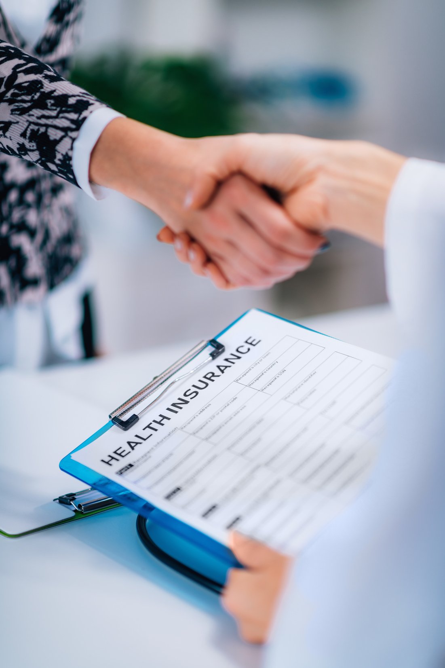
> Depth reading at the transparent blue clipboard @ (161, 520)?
75.0 cm.
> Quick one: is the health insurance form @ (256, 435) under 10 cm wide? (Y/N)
N.
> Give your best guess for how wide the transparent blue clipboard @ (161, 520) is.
21.7 cm.
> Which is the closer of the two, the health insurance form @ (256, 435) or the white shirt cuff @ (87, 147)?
The health insurance form.
